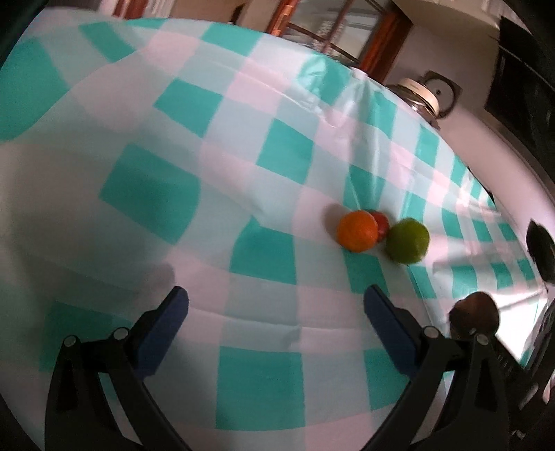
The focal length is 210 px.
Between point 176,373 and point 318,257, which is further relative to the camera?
point 318,257

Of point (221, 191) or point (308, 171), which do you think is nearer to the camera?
point (221, 191)

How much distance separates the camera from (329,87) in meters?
0.204

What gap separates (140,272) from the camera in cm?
9.9

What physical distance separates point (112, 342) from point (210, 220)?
0.100 meters

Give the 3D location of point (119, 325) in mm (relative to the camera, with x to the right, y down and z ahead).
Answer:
(-91, 56, 89)

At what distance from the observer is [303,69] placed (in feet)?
0.617

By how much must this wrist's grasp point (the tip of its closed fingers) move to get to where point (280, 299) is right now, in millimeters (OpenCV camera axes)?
(3, 19, 24)

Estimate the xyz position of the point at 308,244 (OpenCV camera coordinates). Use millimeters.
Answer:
(31, 16, 208)

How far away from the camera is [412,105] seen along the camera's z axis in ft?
2.180

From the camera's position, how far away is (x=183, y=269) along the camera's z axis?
129 millimetres

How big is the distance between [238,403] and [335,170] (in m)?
0.247

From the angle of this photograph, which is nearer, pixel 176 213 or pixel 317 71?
pixel 176 213

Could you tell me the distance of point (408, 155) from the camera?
0.255 metres

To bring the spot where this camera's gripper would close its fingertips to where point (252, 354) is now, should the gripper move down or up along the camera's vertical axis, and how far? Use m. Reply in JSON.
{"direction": "down", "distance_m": 0.045}

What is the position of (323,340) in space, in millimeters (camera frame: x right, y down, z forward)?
(35, 83, 141)

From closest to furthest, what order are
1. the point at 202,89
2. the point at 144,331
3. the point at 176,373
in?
the point at 144,331 < the point at 176,373 < the point at 202,89

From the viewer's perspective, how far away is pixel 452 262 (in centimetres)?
26.8

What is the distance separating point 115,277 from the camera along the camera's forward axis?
8.4cm

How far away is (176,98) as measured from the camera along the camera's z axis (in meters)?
0.152

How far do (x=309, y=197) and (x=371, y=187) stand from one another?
92 mm

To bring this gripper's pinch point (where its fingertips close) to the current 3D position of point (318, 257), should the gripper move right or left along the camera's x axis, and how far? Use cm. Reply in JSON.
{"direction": "right", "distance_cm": 4.0}

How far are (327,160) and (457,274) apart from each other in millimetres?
287

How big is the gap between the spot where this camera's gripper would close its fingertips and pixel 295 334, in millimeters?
43

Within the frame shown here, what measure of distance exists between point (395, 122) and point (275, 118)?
170mm

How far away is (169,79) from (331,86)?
177mm

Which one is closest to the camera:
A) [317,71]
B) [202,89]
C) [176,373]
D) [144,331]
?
[144,331]
